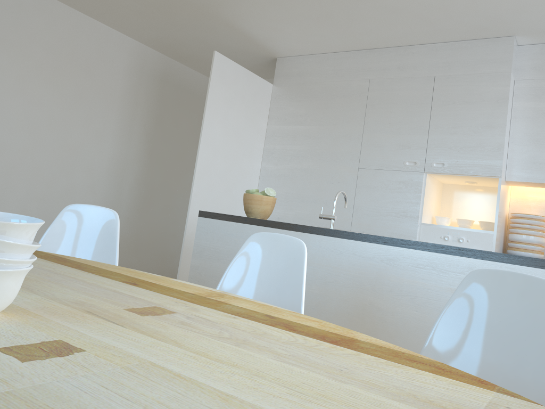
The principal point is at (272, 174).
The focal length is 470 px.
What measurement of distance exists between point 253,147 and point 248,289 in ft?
10.3

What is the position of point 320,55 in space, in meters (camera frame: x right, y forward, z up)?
(0.48, 4.78, 1.21)

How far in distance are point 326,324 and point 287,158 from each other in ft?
12.3

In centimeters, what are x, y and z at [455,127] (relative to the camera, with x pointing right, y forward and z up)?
(153, 393, 40)

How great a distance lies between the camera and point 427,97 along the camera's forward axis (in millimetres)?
4107

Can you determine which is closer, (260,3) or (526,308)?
(526,308)

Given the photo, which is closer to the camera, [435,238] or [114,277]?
[114,277]

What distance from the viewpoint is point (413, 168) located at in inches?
160

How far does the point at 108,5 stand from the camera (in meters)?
4.36

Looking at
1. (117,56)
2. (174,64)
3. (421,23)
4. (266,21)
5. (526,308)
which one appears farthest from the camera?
(174,64)

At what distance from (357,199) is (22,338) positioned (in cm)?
382

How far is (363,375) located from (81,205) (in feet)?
5.74

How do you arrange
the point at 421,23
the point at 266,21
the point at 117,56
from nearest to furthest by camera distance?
the point at 421,23
the point at 266,21
the point at 117,56

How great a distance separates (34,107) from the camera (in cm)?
430

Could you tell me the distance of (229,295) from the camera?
4.18 feet

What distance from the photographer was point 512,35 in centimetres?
380

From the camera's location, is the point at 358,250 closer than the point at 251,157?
Yes

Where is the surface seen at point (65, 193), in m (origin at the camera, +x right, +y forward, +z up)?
(-2.02, 4.61, -0.18)

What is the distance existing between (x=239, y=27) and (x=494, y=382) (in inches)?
152

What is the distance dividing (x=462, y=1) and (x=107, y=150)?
3.63 m

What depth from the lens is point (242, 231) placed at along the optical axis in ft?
8.94

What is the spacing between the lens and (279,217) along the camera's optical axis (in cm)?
473

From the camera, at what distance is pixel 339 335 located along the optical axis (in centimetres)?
98
